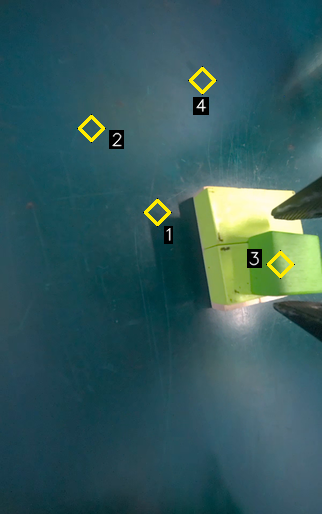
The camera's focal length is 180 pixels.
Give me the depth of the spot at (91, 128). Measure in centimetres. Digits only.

10.3

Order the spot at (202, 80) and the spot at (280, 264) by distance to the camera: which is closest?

spot at (280, 264)

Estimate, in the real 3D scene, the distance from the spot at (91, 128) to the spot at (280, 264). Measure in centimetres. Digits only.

12.1

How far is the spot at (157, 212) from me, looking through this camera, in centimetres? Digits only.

11.2

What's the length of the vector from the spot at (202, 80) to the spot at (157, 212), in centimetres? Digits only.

11.2

